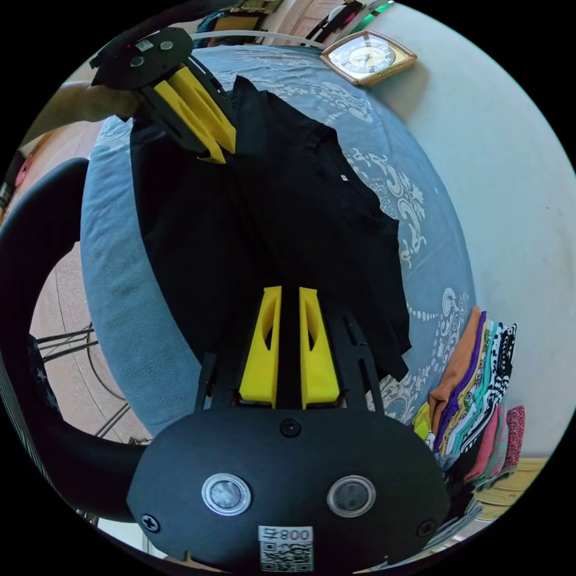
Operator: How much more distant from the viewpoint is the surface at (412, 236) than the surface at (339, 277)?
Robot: About 0.110 m.
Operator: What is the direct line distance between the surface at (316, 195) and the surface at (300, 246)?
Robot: About 0.095 m.
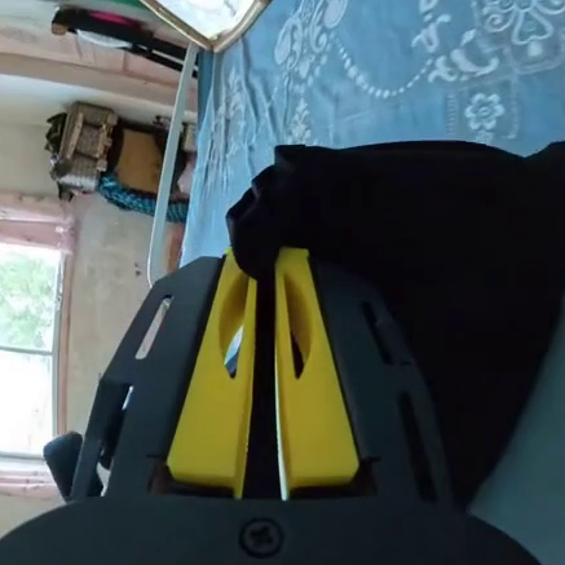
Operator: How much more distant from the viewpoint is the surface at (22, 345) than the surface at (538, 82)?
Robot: About 2.921 m.
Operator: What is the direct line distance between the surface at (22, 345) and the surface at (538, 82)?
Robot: About 4.221 m.
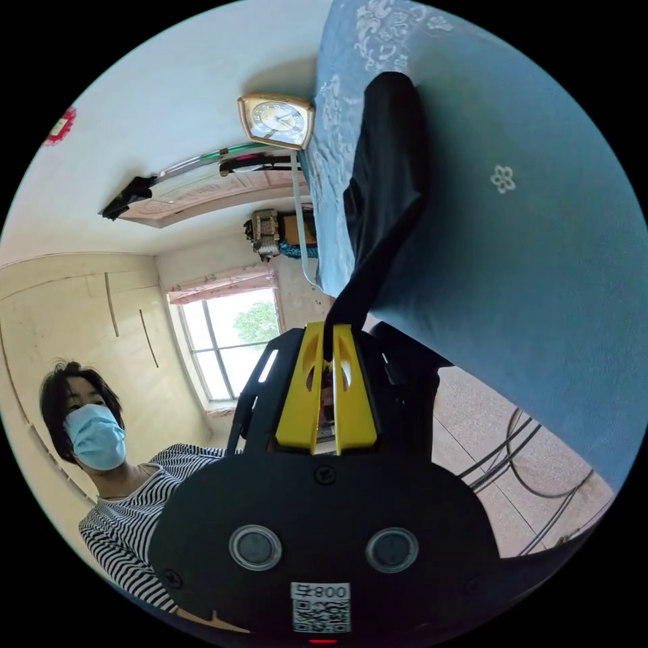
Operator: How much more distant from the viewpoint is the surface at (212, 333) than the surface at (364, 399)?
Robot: About 3.610 m.
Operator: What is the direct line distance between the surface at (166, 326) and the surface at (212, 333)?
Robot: About 1.029 m.
